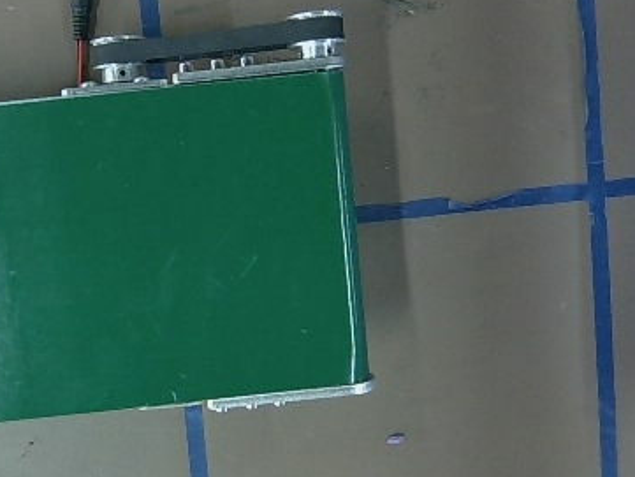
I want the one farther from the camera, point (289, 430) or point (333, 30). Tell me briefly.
Measured from the camera, the farther of point (289, 430) and point (333, 30) is point (289, 430).
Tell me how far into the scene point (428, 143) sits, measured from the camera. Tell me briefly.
Point (428, 143) lies at roughly 459 mm from the camera.
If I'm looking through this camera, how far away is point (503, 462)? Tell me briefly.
Point (503, 462) appears at a camera distance of 487 mm.
